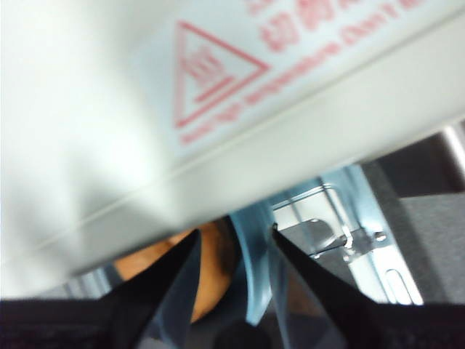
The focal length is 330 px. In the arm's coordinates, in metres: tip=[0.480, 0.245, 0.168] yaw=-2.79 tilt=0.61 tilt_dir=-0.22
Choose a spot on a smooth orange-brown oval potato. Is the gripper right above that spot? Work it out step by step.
Smooth orange-brown oval potato: pixel (219, 249)
Where the gripper would land: (272, 222)
Gap right in the picture ≈ -0.013 m
Gap up in the picture ≈ -0.008 m
Picture right, in the arm's axes = (cos(yaw), sin(yaw)) = (cos(-2.79), sin(-2.79)) = (-0.939, -0.344)
Picture up, in the arm's axes = (-sin(yaw), cos(yaw)) = (0.344, -0.939)
Move = gap right × picture right + gap up × picture up = -0.013 × (-0.939, -0.344) + (-0.008) × (0.344, -0.939) = (0.009, 0.012) m
Target = tip + move = (0.480, 0.245) + (0.009, 0.012) = (0.489, 0.257) m
Distance to move = √(0.009² + 0.012²) = 0.015 m
Lined up (within 0.02 m)? 0.015 < 0.02, so yes
